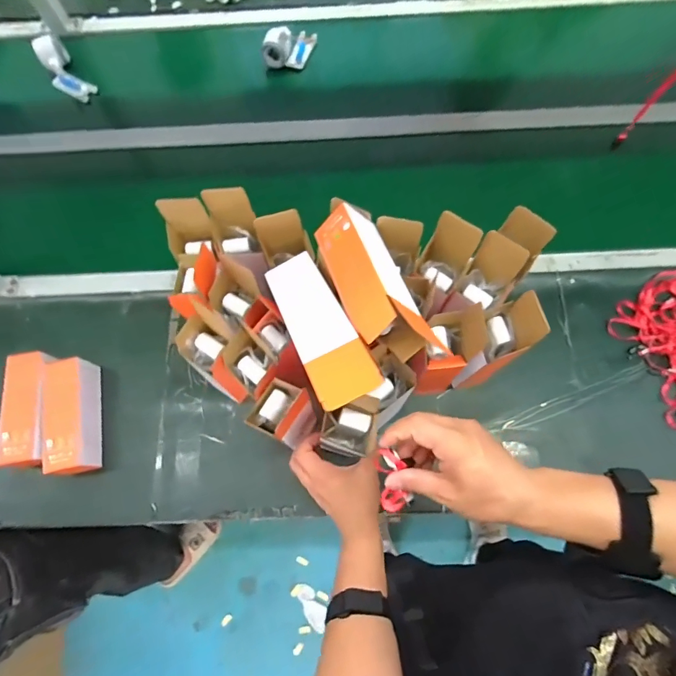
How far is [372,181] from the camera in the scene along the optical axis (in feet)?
3.950

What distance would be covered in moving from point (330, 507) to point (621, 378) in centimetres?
53.8

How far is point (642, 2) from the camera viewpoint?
0.939 metres

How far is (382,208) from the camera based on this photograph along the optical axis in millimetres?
1242

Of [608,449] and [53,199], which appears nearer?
[608,449]

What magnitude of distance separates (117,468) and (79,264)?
1.494 ft

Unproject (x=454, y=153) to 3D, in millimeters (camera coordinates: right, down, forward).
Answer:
(299, -476, 1075)

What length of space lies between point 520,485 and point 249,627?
1283 millimetres

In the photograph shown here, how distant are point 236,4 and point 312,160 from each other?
0.390 meters

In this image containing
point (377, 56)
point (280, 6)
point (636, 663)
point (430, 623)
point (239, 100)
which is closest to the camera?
point (636, 663)

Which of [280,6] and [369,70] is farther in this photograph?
[369,70]

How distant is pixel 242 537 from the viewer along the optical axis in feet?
4.409

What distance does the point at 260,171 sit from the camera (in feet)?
3.919

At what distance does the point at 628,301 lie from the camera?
2.476 ft

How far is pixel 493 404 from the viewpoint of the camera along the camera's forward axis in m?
0.706

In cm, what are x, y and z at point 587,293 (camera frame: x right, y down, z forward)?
(45.6, -8.2, 76.4)

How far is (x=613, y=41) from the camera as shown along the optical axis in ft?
3.418

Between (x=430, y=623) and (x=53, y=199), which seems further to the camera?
(x=53, y=199)

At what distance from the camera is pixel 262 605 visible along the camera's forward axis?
51.41 inches

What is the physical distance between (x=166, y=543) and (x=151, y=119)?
1.426 meters

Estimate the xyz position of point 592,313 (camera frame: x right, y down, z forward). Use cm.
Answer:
(45.8, -4.4, 75.2)

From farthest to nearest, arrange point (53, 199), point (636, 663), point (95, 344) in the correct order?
point (53, 199), point (95, 344), point (636, 663)

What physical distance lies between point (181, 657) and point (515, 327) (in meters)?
1.399
